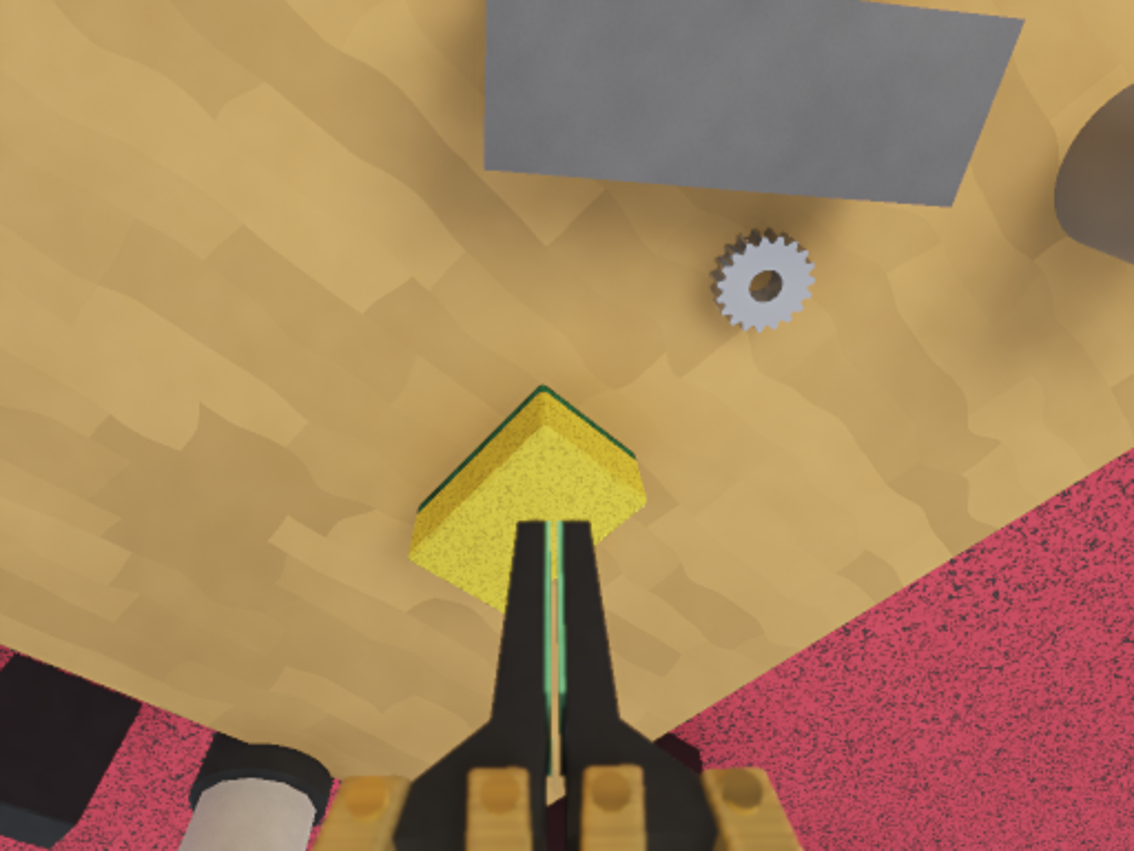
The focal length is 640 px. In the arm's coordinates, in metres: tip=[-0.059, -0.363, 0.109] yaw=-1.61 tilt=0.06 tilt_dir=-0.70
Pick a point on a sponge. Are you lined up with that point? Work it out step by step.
Sponge: at (523, 482)
Going straight down, the gripper lands at: (535, 262)
Offset right in the image ≈ -0.007 m
Offset up in the image ≈ -0.085 m
Image right, in the arm's axes = (cos(yaw), sin(yaw)) = (cos(-1.61), sin(-1.61)) = (-0.039, -0.999)
Image up, in the arm's axes = (-sin(yaw), cos(yaw)) = (0.999, -0.039)
Move = offset right * image right + offset up * image up = -0.007 * (-0.039, -0.999) + (-0.085) * (0.999, -0.039) = (-0.085, 0.010) m
New position = tip + move = (-0.059, -0.363) + (-0.085, 0.010) = (-0.144, -0.353) m
Distance to move = sqrt((-0.085)^2 + 0.010^2) = 0.086 m
Lined up (within 0.02 m)? 0.086 >= 0.02, so no
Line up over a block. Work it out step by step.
Block: at (745, 94)
Going straight down, the gripper lands at: (535, 262)
Offset right in the image ≈ 0.061 m
Offset up in the image ≈ 0.067 m
Image right, in the arm's axes = (cos(yaw), sin(yaw)) = (cos(-1.61), sin(-1.61)) = (-0.039, -0.999)
Image up, in the arm's axes = (-sin(yaw), cos(yaw)) = (0.999, -0.039)
Move = offset right * image right + offset up * image up = 0.061 * (-0.039, -0.999) + 0.067 * (0.999, -0.039) = (0.065, -0.064) m
New position = tip + move = (-0.059, -0.363) + (0.065, -0.064) = (0.006, -0.427) m
Distance to move = sqrt(0.065^2 + (-0.064)^2) = 0.091 m
Lined up already (within 0.02 m)? 0.091 >= 0.02, so no
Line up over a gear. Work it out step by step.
Gear: at (774, 291)
Going straight down, the gripper lands at: (535, 262)
Offset right in the image ≈ 0.101 m
Offset up in the image ≈ -0.011 m
Image right, in the arm's axes = (cos(yaw), sin(yaw)) = (cos(-1.61), sin(-1.61)) = (-0.039, -0.999)
Image up, in the arm's axes = (-sin(yaw), cos(yaw)) = (0.999, -0.039)
Move = offset right * image right + offset up * image up = 0.101 * (-0.039, -0.999) + (-0.011) * (0.999, -0.039) = (-0.015, -0.100) m
New position = tip + move = (-0.059, -0.363) + (-0.015, -0.100) = (-0.074, -0.463) m
Distance to move = sqrt((-0.015)^2 + (-0.100)^2) = 0.101 m
Lined up already (within 0.02 m)? 0.101 >= 0.02, so no
